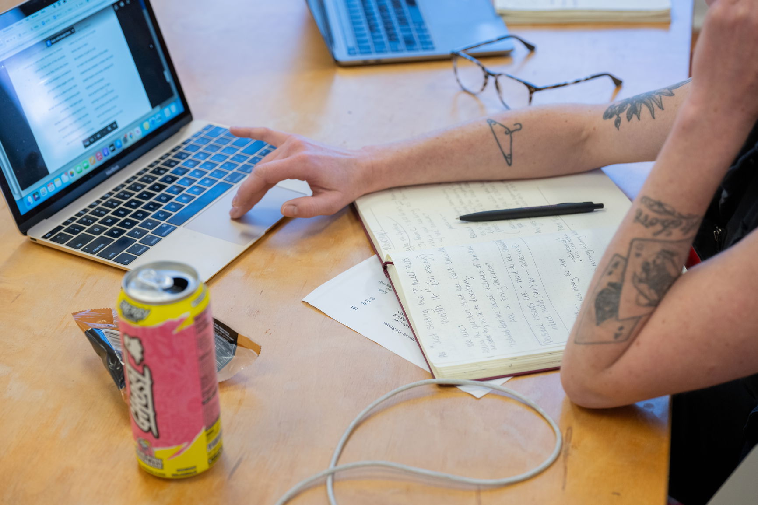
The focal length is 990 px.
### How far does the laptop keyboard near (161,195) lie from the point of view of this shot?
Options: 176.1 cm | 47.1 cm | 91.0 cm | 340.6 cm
91.0 cm

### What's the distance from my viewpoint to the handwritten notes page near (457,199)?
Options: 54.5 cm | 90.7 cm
90.7 cm

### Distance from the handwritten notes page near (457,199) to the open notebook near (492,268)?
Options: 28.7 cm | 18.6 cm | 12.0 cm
12.0 cm

